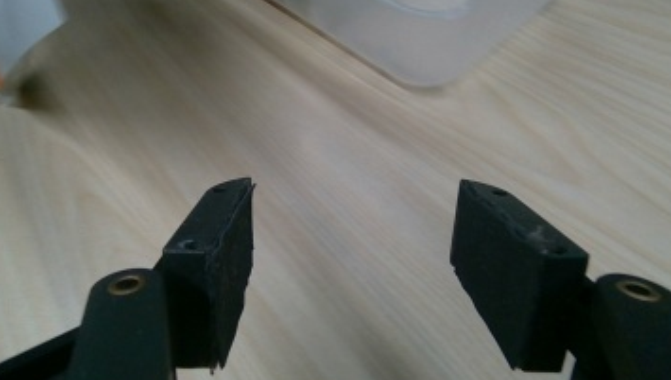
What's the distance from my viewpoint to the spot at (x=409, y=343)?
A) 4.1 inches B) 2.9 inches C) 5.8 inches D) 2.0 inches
C)
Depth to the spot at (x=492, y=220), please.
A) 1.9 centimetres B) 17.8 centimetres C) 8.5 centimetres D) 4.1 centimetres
C)
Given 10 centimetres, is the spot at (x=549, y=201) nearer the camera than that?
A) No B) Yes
A)
